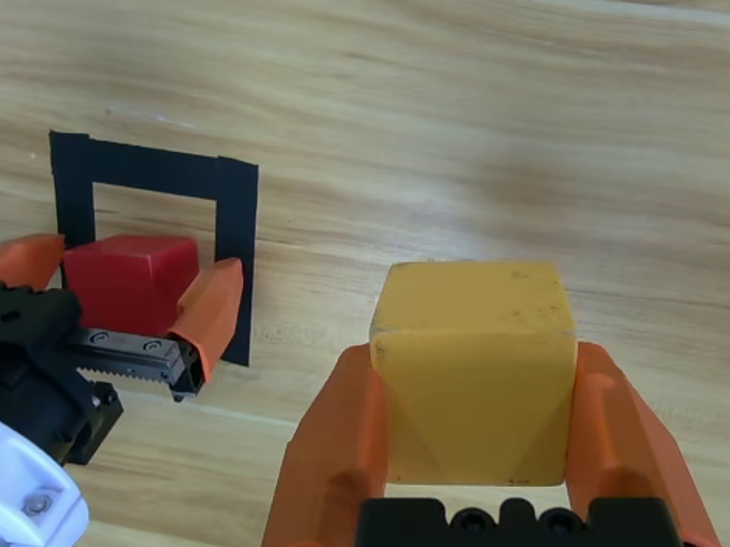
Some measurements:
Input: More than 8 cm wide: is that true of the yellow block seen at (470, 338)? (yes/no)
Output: No.
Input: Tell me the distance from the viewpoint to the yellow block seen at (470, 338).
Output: 122 mm.
